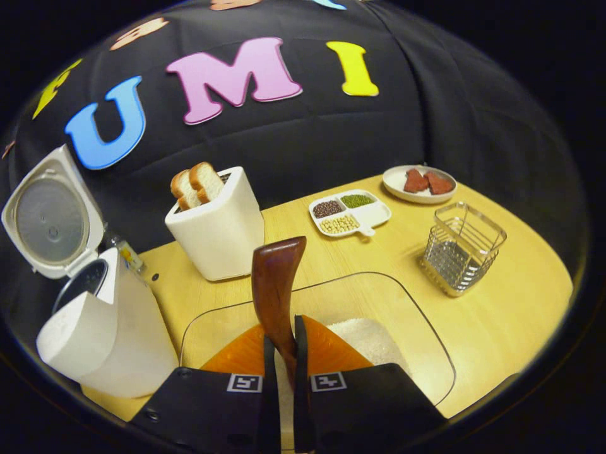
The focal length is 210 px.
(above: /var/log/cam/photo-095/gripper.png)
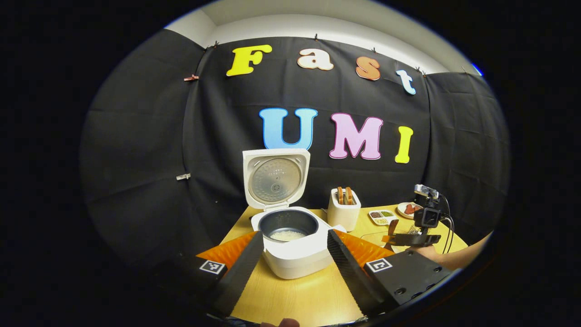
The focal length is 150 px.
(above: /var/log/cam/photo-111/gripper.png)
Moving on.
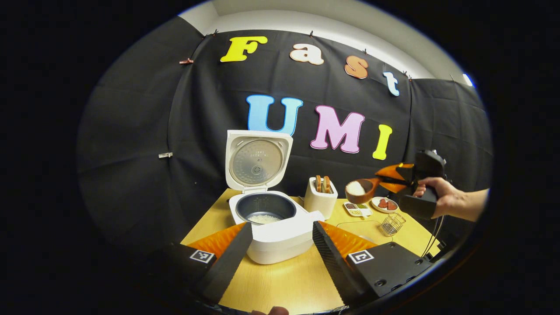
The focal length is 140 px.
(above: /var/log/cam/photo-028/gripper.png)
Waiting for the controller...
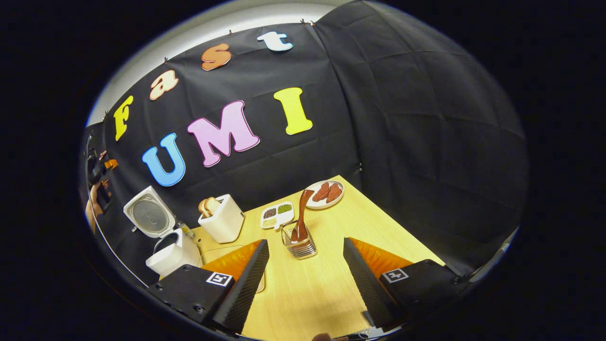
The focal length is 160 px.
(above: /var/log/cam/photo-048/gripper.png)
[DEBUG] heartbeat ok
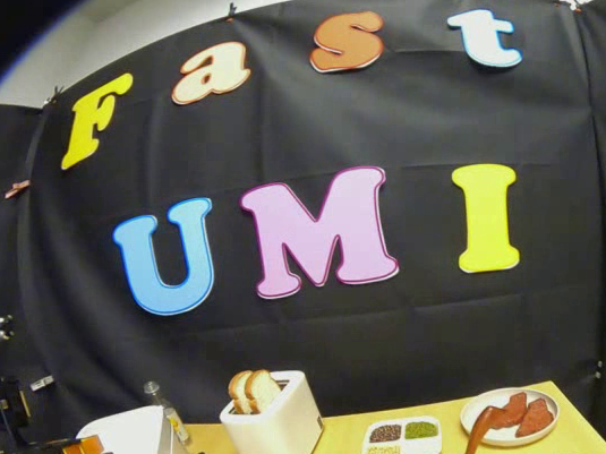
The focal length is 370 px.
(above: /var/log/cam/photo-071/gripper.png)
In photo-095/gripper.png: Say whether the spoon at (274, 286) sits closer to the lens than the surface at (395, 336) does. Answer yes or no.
Yes
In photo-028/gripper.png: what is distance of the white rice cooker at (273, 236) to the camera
The camera is 0.290 m from the white rice cooker at (273, 236).
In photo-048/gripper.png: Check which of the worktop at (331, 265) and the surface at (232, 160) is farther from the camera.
It would be the surface at (232, 160).
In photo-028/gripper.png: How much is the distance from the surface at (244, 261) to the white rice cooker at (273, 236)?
It's about 0.193 m.
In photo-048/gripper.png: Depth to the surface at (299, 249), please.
Approximately 0.374 m.
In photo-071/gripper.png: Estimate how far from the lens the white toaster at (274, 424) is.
It's about 0.567 m away.
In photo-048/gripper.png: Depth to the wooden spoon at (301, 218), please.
That's 0.415 m.
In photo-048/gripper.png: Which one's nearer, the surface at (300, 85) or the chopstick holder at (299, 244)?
Closer: the chopstick holder at (299, 244)
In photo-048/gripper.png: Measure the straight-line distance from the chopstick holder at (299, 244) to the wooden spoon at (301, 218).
About 0.086 m apart.
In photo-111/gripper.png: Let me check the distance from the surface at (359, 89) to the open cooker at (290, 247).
Straight line: 0.976 m.
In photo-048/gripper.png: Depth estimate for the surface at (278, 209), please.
Roughly 0.692 m from the viewpoint.
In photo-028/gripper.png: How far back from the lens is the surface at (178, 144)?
0.701 m, roughly.
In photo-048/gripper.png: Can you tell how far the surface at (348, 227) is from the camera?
Roughly 0.458 m from the viewpoint.
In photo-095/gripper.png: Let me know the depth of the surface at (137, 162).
Estimated at 0.438 m.
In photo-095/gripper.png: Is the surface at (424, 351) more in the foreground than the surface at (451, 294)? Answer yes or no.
Yes
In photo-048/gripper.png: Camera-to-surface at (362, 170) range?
Close to 1.035 m.
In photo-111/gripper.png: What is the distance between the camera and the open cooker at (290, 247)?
Roughly 0.317 m.
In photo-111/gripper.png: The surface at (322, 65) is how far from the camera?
It's 0.681 m away.
